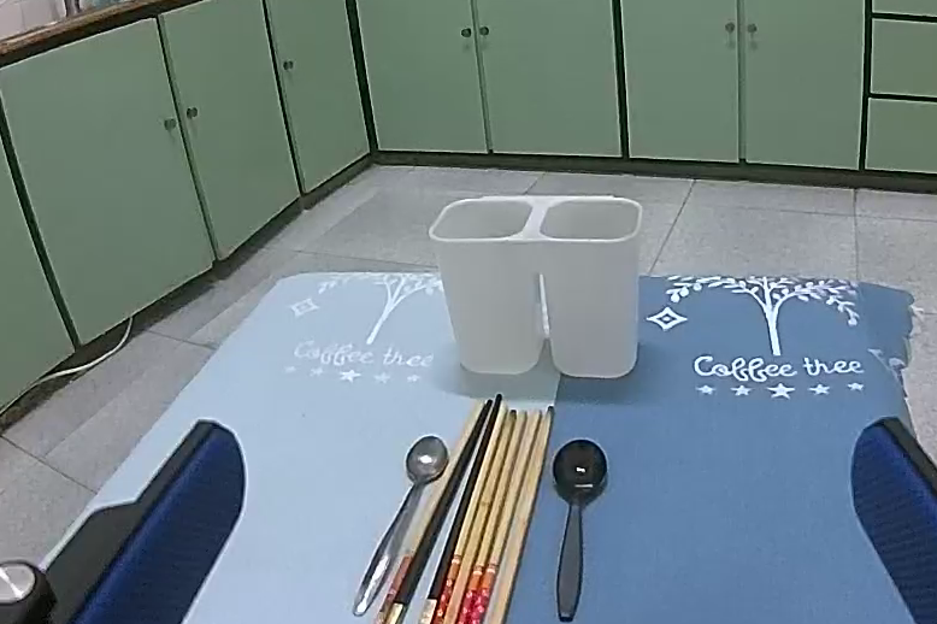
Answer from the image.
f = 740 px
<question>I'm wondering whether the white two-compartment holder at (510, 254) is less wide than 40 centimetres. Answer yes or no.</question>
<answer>Yes</answer>
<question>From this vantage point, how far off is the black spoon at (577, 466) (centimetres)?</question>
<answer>The depth is 46.1 centimetres.</answer>
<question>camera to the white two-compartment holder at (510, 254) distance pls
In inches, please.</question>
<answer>It's roughly 20.7 inches from the lens.</answer>
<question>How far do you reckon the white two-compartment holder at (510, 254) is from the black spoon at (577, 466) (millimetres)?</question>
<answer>About 157 millimetres apart.</answer>
